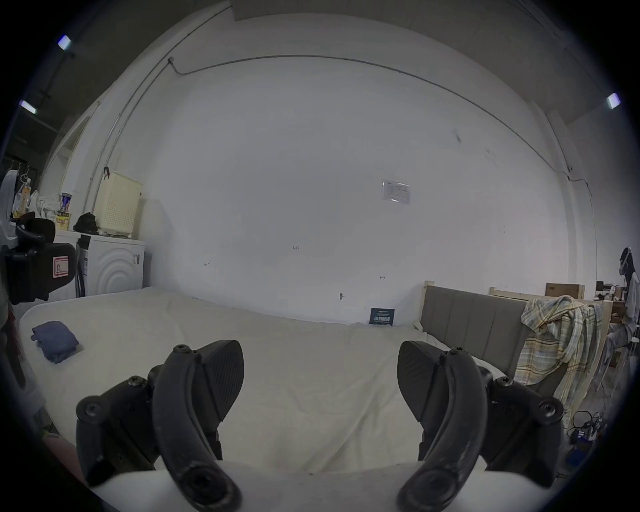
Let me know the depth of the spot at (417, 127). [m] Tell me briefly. Roughly 1.34m.
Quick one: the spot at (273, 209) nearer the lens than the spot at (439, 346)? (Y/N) N
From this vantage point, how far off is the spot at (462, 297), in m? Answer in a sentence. The camera is 0.78m from the spot at (462, 297).
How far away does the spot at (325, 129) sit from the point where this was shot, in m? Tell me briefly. 1.31m or so.
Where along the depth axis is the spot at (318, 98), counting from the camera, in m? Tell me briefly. Somewhere near 1.33m.
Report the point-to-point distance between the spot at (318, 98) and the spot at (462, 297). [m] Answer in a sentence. The distance is about 1.88m.
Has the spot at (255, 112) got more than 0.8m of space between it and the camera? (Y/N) Y
